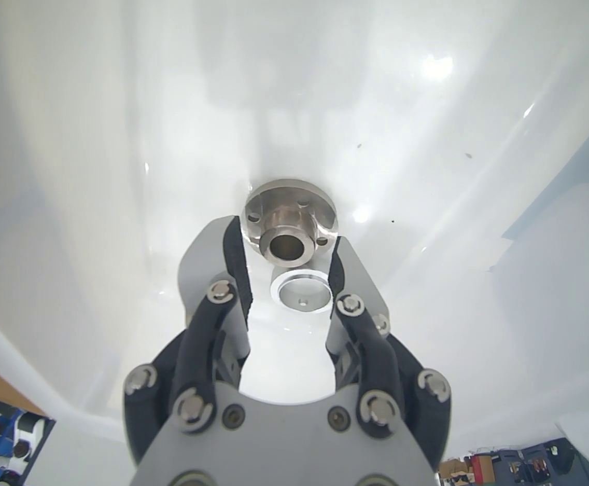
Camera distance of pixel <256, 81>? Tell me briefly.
Approximately 0.105 meters.
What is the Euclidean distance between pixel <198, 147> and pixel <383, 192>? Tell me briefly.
Estimated: 0.100 meters.
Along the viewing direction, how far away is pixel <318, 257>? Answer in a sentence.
The depth is 0.159 meters.
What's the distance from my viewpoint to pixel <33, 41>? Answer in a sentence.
I'd say 0.094 meters.
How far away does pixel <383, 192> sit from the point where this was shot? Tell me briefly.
0.134 meters.
